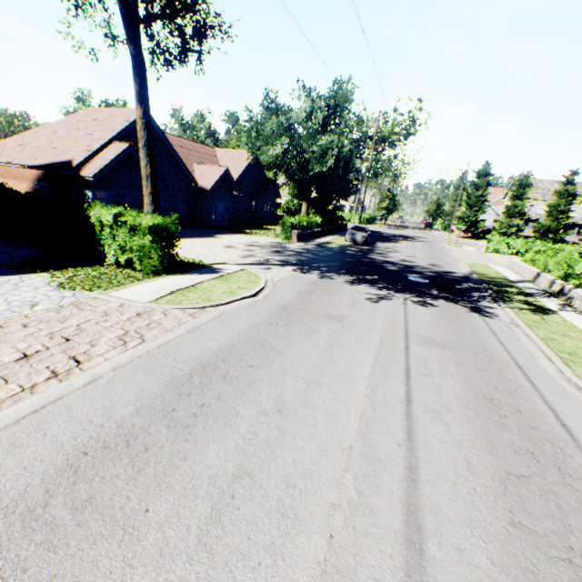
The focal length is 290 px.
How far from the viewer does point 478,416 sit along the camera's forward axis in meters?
5.29

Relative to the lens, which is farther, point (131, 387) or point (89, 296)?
point (89, 296)

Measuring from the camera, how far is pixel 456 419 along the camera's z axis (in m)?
5.12

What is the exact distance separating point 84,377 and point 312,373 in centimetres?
414

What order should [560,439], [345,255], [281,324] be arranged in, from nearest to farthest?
[560,439] < [281,324] < [345,255]

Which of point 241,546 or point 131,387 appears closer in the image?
point 241,546

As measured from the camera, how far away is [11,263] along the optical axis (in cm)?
1057

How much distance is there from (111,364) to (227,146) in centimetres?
4183

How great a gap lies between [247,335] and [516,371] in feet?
21.8

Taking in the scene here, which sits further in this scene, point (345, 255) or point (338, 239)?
point (338, 239)

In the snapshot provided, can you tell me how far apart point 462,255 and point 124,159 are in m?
28.6

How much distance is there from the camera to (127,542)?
9.36 feet

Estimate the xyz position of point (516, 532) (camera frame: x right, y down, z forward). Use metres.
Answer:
(2.60, 2.79, 3.36)

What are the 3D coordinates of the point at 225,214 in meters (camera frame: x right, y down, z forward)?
(-6.71, -7.82, 29.62)

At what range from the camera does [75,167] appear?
1594 centimetres

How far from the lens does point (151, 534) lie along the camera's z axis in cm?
294

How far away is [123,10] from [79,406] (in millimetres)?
11591

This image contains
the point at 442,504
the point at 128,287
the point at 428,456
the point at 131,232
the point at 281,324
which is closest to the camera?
the point at 442,504

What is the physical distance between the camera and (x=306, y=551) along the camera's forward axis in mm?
2957

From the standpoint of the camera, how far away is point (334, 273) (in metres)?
14.7

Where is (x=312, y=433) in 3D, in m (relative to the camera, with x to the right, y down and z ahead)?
(0.33, 2.18, 4.46)

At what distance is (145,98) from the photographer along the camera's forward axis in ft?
33.4

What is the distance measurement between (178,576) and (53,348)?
4.98 m
